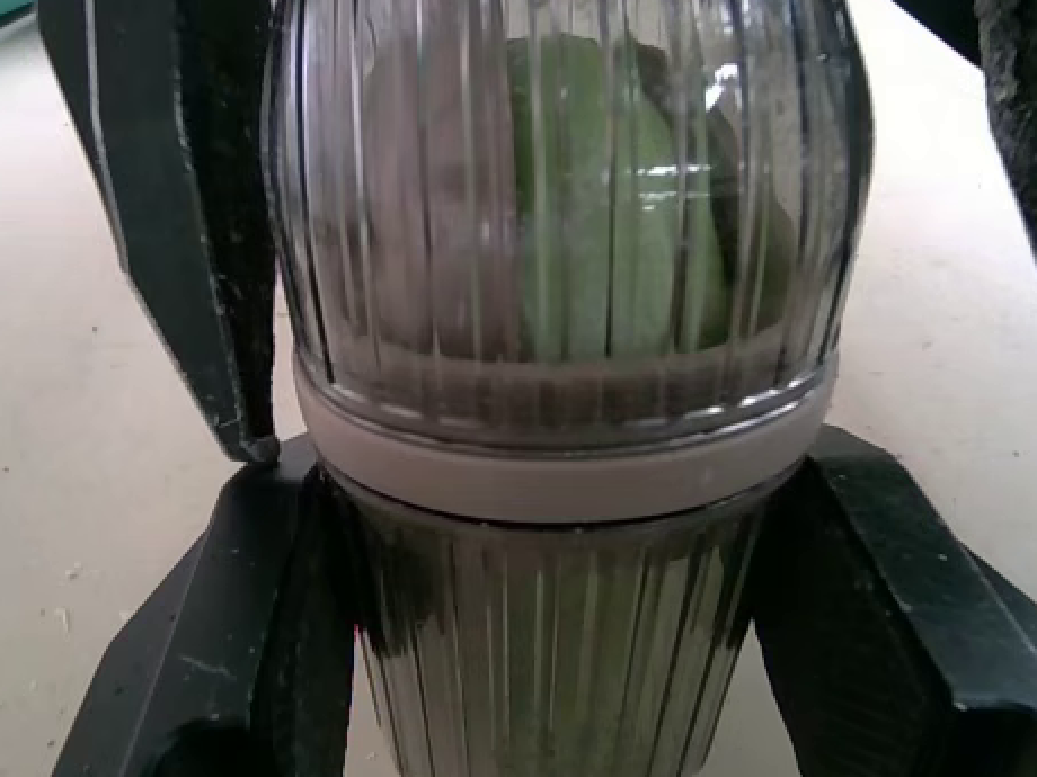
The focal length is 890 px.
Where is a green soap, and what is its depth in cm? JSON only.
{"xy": [600, 235], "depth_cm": 5.7}
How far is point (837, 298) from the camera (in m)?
0.066
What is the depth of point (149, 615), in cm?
6.5
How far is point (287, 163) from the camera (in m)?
0.062
